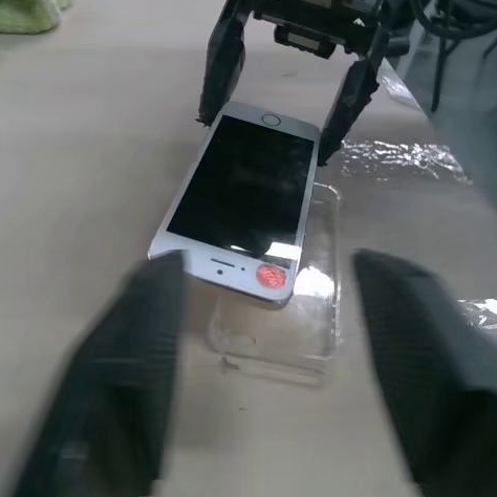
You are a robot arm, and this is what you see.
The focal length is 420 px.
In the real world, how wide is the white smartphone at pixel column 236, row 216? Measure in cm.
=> 5.8cm
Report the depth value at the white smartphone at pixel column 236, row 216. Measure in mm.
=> 181mm
